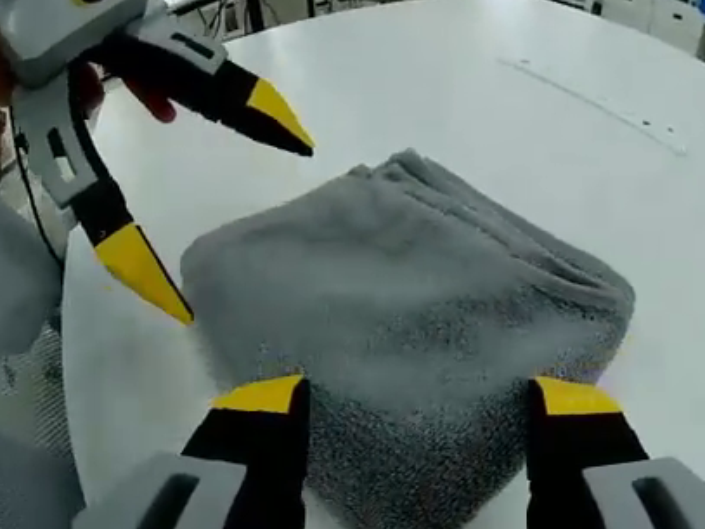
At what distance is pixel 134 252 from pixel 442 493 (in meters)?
0.143

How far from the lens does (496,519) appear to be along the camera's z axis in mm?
122

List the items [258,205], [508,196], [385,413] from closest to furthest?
[385,413] → [508,196] → [258,205]

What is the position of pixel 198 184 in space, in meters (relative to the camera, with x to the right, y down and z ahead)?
(-0.138, -0.066, 0.300)

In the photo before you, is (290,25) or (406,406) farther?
(290,25)

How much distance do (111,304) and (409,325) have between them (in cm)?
21.4

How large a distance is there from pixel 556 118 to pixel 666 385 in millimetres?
279

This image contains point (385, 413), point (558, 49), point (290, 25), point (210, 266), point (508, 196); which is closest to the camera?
point (385, 413)

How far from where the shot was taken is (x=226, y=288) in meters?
0.178

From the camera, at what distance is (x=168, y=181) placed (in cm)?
31.2

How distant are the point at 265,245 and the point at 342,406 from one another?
9.8 cm

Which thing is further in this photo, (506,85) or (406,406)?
(506,85)

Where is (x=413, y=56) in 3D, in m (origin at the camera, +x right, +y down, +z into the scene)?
(0.077, -0.285, 0.442)

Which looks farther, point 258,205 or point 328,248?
point 258,205

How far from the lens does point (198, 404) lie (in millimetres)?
176

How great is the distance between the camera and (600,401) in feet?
0.261

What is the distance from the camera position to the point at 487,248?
0.570 ft

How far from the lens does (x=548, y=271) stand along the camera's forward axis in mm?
159

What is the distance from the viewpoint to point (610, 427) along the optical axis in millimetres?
67

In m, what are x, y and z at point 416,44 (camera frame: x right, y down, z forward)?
(0.089, -0.333, 0.480)

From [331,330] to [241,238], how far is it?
0.079 metres

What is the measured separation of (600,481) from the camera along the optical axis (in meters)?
0.049

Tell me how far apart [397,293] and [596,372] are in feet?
0.309
